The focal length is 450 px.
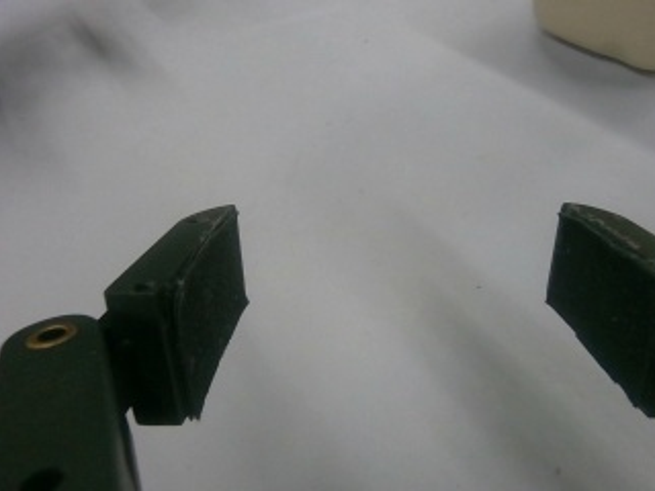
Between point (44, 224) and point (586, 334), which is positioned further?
point (44, 224)

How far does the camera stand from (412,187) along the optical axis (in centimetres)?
18.8

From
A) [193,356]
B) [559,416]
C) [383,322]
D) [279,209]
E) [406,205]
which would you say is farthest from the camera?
[279,209]

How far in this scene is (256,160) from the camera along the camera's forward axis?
230 millimetres

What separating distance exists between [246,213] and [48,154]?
0.17 m

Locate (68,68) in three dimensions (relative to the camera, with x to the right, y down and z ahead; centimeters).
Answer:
(-19.6, -13.5, 35.4)

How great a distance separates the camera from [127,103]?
0.986ft

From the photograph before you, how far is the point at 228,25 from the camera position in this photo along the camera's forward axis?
1.017ft

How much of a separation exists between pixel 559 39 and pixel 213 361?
0.702 feet

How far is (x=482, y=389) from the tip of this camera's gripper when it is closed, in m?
0.06

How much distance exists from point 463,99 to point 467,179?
4.8 centimetres

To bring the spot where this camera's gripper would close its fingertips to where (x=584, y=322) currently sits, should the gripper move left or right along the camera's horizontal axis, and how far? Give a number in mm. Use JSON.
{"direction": "right", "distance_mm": 35}

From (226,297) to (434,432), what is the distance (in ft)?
0.27

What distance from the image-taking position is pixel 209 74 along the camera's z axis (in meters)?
0.29

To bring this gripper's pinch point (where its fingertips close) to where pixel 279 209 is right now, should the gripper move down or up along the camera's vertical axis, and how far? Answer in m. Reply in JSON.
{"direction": "up", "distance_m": 0.025}

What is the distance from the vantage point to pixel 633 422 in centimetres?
11.9

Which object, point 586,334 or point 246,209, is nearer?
point 586,334

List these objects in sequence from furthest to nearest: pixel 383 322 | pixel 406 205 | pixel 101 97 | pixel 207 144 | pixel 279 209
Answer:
pixel 101 97, pixel 207 144, pixel 279 209, pixel 406 205, pixel 383 322

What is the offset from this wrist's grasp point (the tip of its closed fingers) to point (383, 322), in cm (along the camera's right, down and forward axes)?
(0.2, 1.9, 5.0)

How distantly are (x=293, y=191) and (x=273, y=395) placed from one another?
9.3 centimetres

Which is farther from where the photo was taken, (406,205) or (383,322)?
(406,205)

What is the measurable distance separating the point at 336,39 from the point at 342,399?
0.21 meters

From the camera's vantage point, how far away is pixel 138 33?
1.134 ft

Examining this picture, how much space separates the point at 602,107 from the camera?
17.6 cm

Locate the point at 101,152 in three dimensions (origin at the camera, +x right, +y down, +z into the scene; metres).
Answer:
(-0.136, -0.057, 0.281)

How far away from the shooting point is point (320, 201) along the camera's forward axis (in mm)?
201

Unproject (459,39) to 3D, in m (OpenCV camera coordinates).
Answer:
(0.069, -0.108, 0.227)
